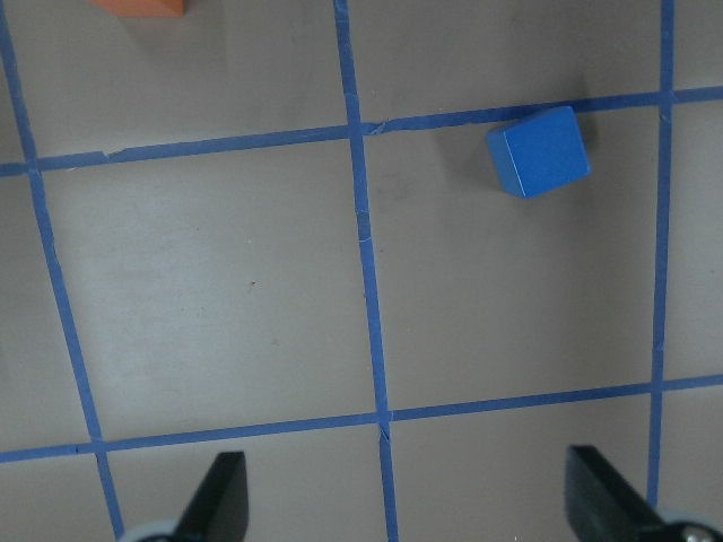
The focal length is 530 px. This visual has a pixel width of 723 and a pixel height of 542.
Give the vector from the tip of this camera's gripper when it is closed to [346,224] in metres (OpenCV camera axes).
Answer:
(-0.026, -0.094, 0.251)

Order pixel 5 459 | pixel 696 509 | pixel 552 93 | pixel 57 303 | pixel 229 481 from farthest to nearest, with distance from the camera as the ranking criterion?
pixel 696 509, pixel 5 459, pixel 57 303, pixel 552 93, pixel 229 481

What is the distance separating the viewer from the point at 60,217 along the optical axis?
403 millimetres

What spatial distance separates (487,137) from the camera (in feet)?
1.303

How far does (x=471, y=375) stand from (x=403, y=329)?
0.236ft

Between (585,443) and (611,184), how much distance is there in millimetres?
226

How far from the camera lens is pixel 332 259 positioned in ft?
1.369

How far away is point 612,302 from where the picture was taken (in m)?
0.433

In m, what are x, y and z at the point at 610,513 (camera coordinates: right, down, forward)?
(0.056, 0.055, 0.118)

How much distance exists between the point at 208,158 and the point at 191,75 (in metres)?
0.060

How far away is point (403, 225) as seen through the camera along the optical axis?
41.2 centimetres

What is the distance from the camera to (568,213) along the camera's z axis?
41.4 cm

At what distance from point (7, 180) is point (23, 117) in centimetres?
4.9

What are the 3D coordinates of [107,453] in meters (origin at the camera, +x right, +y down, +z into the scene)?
(-0.221, 0.157, 0.452)

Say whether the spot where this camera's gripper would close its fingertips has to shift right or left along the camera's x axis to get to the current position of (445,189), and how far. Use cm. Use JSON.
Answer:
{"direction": "right", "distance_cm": 5.2}

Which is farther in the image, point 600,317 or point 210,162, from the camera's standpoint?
point 600,317

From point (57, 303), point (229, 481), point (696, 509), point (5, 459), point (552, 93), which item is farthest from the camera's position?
point (696, 509)

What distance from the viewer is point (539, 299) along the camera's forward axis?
43.1 centimetres

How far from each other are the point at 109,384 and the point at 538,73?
0.420 meters

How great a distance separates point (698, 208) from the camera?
1.367ft

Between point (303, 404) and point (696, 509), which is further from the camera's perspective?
point (696, 509)

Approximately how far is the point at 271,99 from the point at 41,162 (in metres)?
0.180

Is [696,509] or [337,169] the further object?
[696,509]

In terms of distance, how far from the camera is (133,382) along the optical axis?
17.20 inches

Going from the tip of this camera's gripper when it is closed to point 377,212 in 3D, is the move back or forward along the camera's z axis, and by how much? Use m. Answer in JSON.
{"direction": "forward", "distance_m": 0.250}

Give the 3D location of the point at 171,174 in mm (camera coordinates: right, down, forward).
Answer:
(-146, -73, 398)

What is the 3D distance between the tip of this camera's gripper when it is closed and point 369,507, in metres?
0.349
